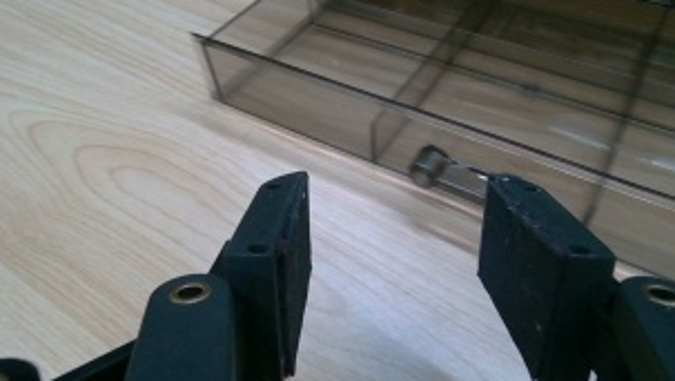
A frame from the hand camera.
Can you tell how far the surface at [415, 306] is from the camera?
Around 5.3 inches.
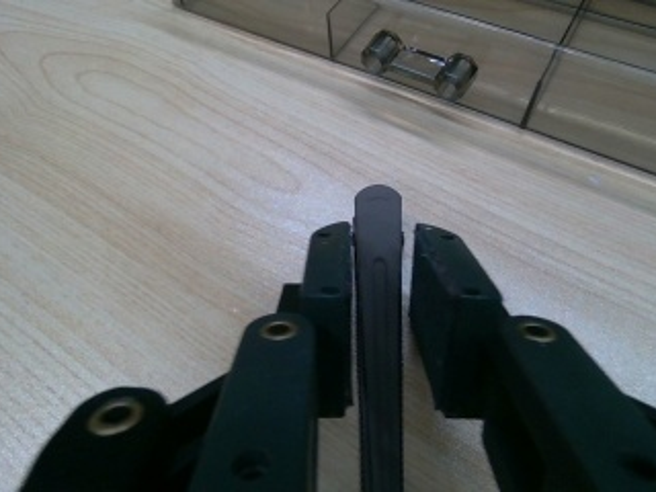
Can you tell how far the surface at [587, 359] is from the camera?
Around 2.4 inches.
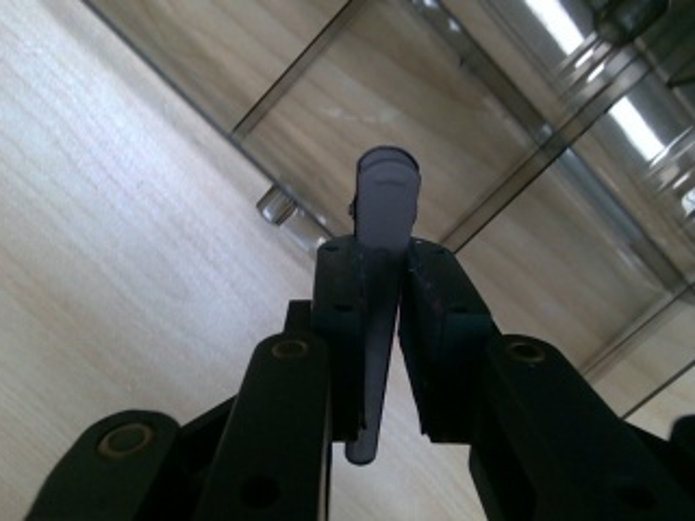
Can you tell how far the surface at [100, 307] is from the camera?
Around 6.5 inches.
